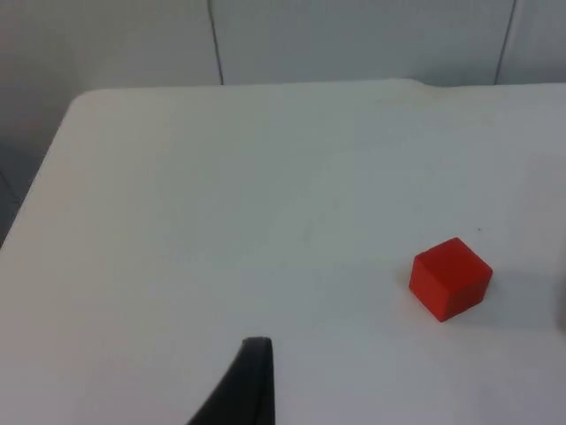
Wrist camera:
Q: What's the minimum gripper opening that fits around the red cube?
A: 6.9 cm wide.
